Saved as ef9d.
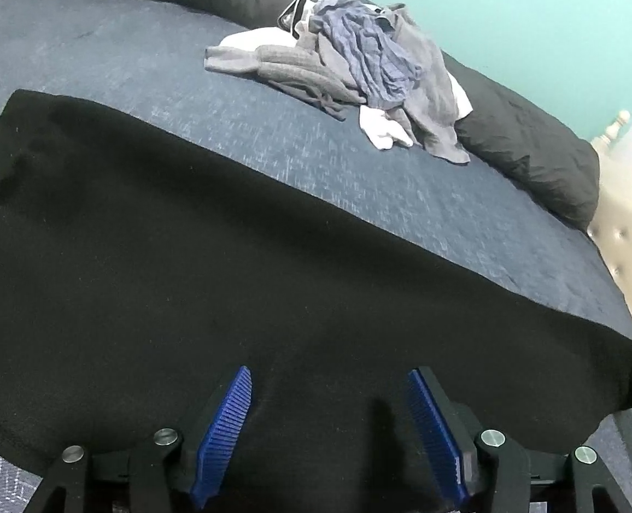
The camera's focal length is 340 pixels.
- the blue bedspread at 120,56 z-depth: 12.6 inches
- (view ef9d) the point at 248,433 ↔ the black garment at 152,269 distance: 3.5 inches
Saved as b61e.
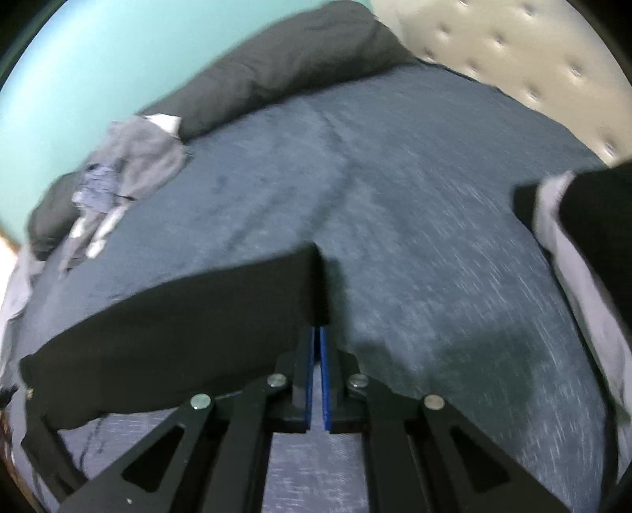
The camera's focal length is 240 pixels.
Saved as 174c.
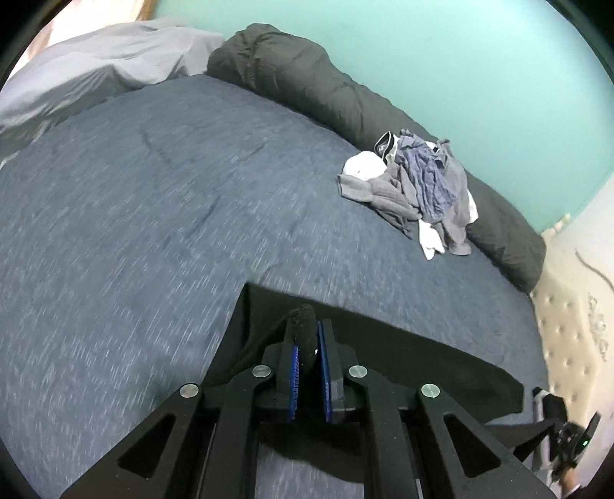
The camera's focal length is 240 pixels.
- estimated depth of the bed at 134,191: 10.3 inches
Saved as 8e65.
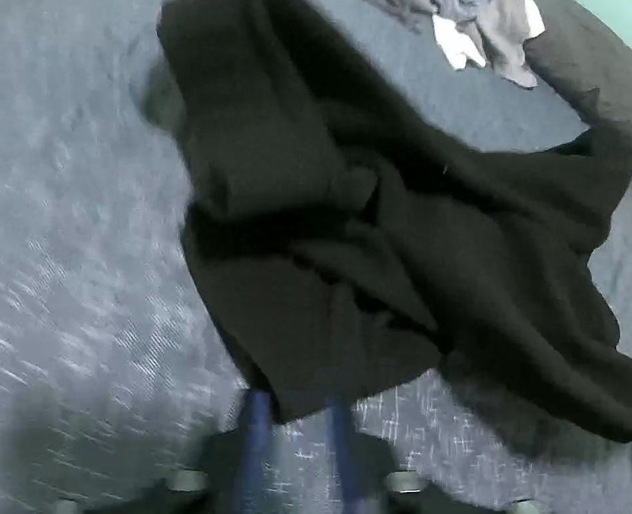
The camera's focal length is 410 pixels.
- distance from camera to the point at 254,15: 6.7 inches
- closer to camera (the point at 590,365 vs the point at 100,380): The point at 100,380
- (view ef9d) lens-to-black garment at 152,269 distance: 5.9 inches
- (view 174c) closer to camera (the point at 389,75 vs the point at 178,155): The point at 178,155
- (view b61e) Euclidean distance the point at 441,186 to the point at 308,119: 13.2 inches
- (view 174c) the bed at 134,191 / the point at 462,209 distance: 36.8 inches
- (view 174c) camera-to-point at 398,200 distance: 21.7 inches
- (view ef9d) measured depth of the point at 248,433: 5.1 inches
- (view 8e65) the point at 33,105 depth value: 6.8 inches
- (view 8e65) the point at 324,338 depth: 8.0 inches
